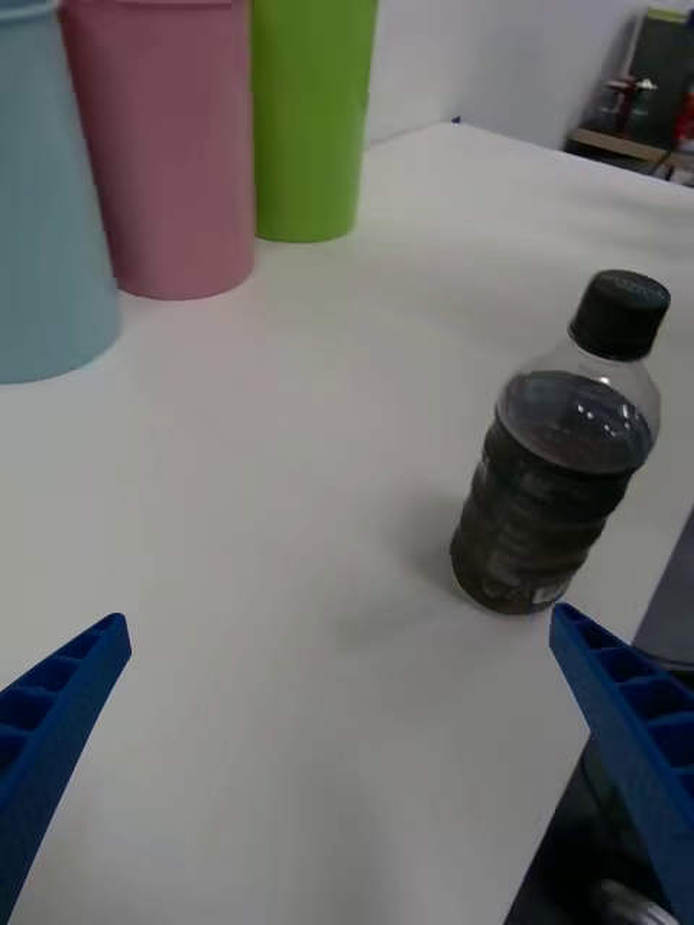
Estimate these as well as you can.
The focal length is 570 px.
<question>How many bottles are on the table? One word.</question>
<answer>One</answer>
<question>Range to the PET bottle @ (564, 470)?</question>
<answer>23.5 cm</answer>
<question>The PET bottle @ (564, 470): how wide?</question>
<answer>6.5 cm</answer>
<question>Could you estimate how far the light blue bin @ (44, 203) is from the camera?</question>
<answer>36.2 cm</answer>
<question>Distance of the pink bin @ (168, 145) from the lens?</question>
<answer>42.9 cm</answer>
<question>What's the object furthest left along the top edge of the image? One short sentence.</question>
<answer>It's a light blue bin.</answer>
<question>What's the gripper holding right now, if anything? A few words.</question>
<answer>Nothing, jaws are open</answer>
